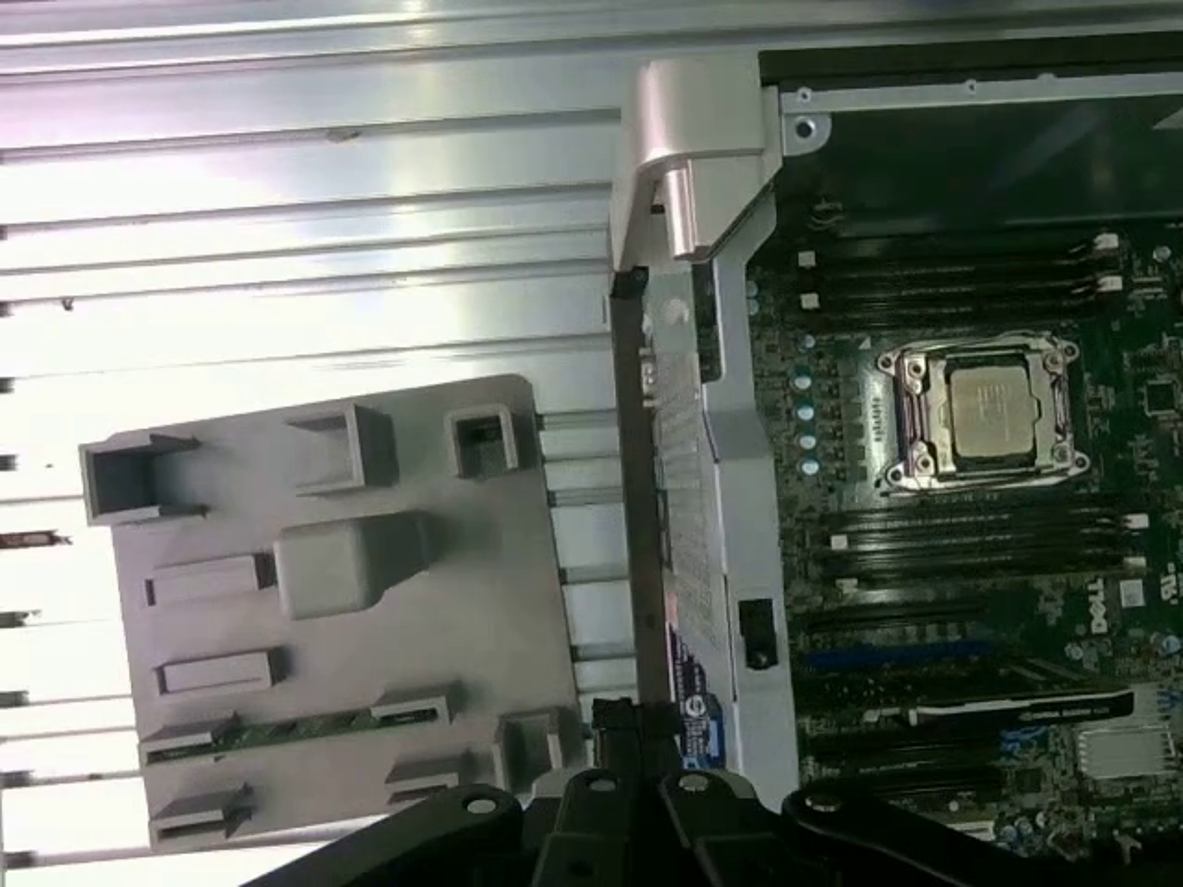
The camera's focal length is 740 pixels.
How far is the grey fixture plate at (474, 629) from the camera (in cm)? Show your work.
Physical size: about 21.4 cm
Edges: (128, 645), (557, 576)
Apparent size = sqrt((557 - 128)^2 + (645 - 576)^2) = 435 px
Depth = focal length * physical size / apparent size = 740 * 21.4 / 435 = 36.4 cm
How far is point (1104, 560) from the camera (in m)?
0.358
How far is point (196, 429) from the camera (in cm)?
36.4
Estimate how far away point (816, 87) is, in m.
0.212
